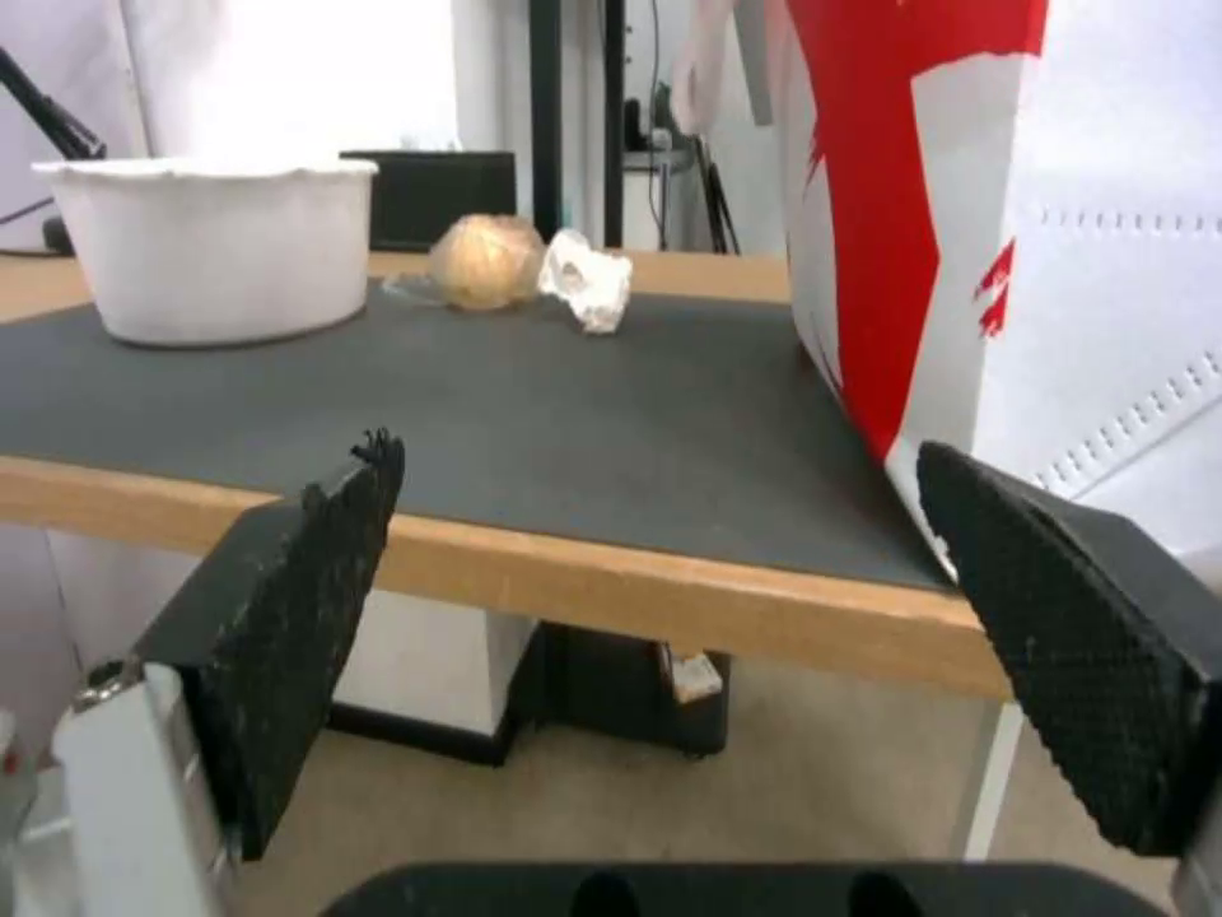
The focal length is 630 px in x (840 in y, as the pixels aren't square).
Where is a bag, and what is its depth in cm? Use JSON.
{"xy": [1003, 163], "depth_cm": 18.5}
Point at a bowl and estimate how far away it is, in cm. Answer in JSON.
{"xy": [201, 252], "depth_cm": 41.1}
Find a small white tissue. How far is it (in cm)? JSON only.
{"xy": [587, 278], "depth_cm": 49.0}
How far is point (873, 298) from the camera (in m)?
0.24
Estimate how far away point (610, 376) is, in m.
0.41
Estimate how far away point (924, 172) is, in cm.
20.7
